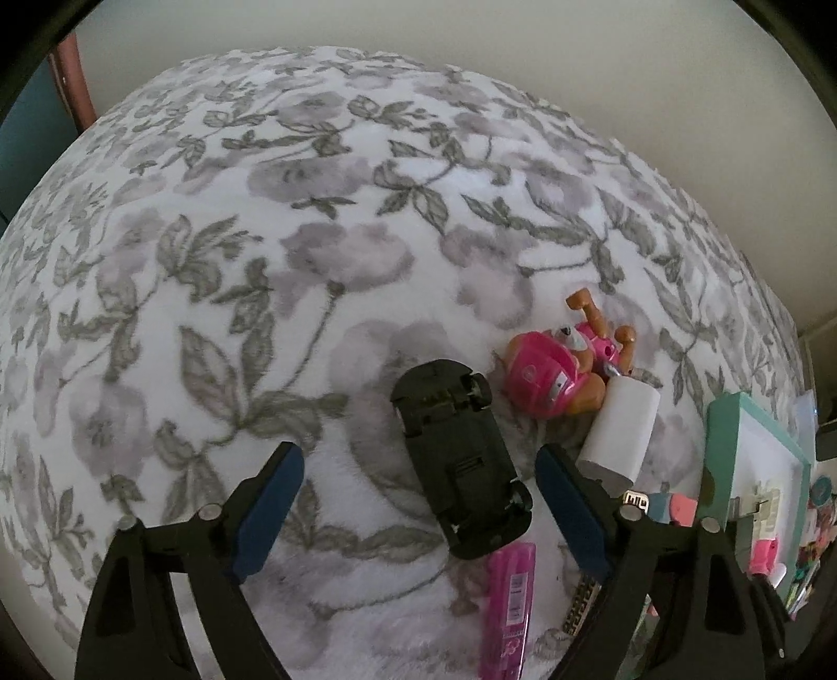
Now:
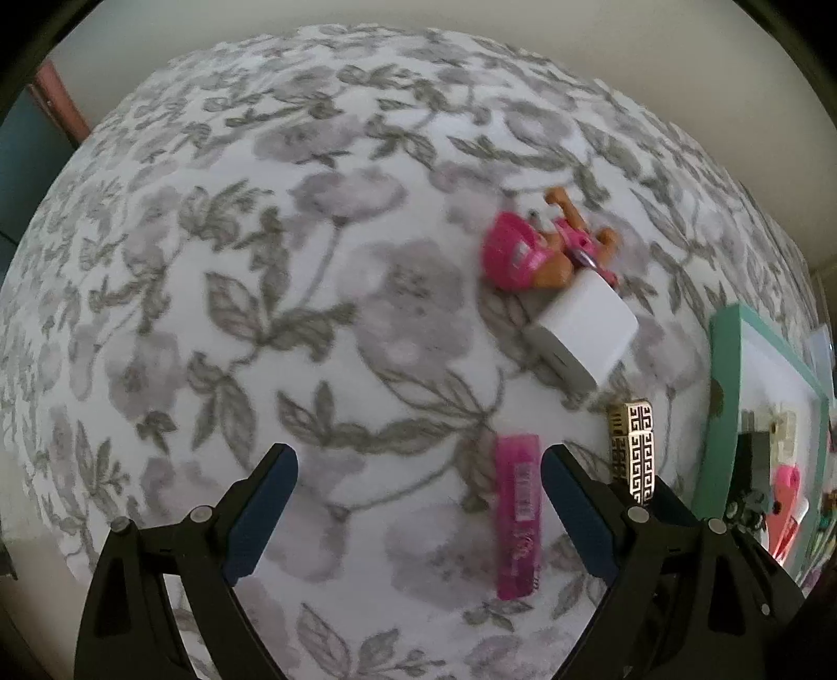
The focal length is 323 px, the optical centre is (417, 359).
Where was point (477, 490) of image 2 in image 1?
[468, 595]
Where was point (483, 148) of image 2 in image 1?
[499, 214]
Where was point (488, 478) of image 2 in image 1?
[480, 584]
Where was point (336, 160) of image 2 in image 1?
[338, 209]
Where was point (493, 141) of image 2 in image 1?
[509, 205]
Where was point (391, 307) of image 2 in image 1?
[389, 403]
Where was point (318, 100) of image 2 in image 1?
[325, 132]
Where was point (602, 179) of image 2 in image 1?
[618, 256]
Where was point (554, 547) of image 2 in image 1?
[538, 640]
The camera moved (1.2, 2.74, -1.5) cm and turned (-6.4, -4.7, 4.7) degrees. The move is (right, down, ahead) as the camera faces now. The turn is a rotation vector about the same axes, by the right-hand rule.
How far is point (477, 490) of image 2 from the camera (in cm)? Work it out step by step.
In image 1: (468, 595)
Lens distortion: too large to triangulate
Estimated depth ≈ 13.1 cm
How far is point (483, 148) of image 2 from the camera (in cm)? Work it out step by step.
In image 1: (499, 214)
Lens distortion: too large to triangulate
Estimated depth ≈ 17.4 cm
